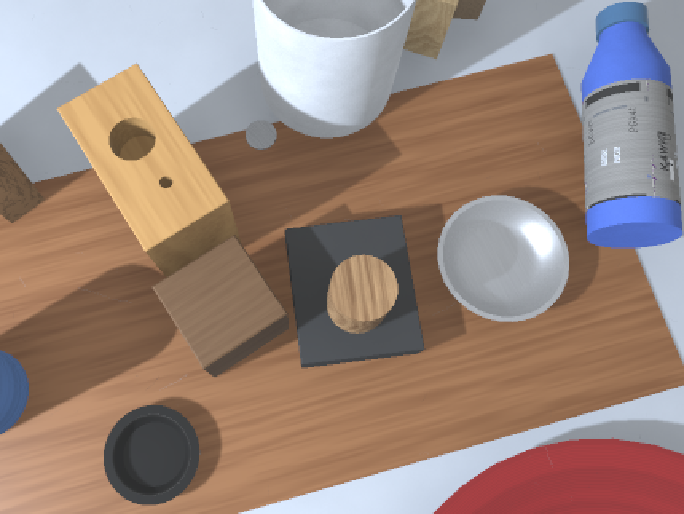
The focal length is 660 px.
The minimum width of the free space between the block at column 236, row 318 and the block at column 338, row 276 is 0.4 cm.
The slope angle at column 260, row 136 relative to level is 0°.
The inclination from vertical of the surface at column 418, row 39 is 0°.
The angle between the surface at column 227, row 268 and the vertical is 90°.
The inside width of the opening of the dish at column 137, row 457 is 4.3 cm.
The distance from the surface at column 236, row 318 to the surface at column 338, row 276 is 5.7 cm.
